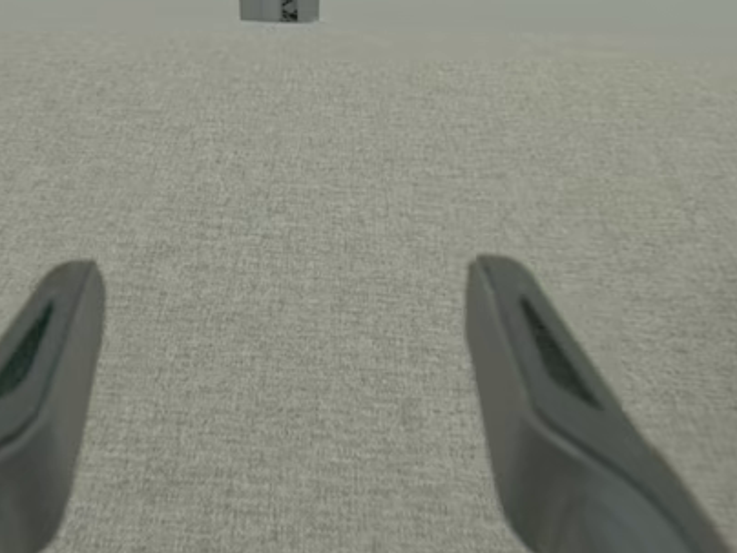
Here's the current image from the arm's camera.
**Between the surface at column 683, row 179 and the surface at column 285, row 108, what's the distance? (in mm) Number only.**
146

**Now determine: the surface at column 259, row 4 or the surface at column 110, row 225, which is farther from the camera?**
surface at column 259, row 4

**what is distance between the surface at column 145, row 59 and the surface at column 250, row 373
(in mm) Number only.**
199

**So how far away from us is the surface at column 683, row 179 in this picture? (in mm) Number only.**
321

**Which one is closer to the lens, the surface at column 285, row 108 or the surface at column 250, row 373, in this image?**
surface at column 250, row 373

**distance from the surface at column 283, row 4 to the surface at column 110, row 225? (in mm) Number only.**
481

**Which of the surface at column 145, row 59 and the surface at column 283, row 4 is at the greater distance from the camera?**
surface at column 283, row 4

